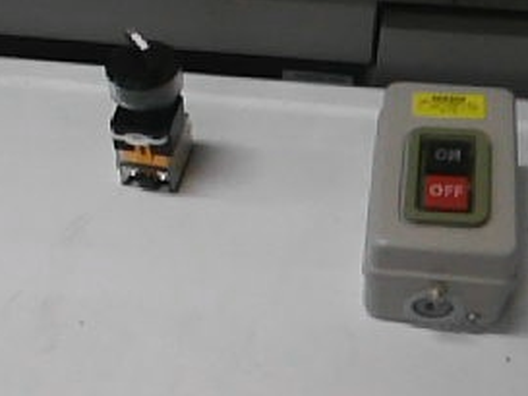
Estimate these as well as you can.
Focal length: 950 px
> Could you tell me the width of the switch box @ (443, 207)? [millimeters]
57 millimeters
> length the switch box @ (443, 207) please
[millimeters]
106 millimeters
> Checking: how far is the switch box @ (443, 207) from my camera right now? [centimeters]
37.7 centimeters
